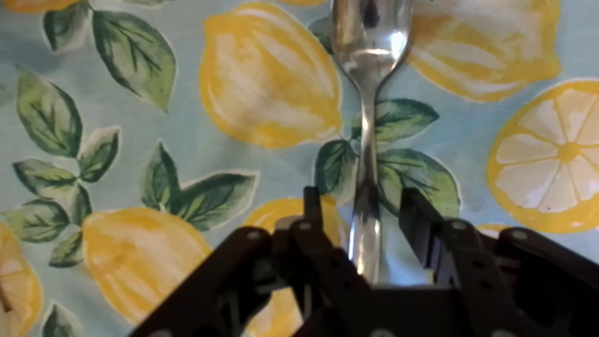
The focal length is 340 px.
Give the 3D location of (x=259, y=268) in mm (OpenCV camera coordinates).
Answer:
(-13, 33, 112)

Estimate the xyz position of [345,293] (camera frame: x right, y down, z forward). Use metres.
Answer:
(0.011, 0.031, 0.085)

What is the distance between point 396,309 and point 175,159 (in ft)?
0.46

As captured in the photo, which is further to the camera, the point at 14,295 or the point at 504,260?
the point at 14,295

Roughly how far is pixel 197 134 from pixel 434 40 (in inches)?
5.10

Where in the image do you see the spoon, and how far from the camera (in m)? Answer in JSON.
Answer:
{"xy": [368, 126], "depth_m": 0.174}

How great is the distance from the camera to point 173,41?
0.18 metres

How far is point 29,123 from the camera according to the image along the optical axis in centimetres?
19.0

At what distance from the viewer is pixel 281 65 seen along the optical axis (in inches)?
6.89

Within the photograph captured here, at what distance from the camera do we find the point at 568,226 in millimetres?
174

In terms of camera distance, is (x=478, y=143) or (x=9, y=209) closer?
(x=478, y=143)

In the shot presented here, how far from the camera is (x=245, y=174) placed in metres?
0.18

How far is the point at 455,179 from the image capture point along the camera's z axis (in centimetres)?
17.5

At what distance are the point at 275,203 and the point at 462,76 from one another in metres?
0.11

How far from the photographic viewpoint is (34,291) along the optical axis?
199 millimetres

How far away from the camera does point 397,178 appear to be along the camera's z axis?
0.580 ft

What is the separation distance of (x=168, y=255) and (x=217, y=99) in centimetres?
9.0
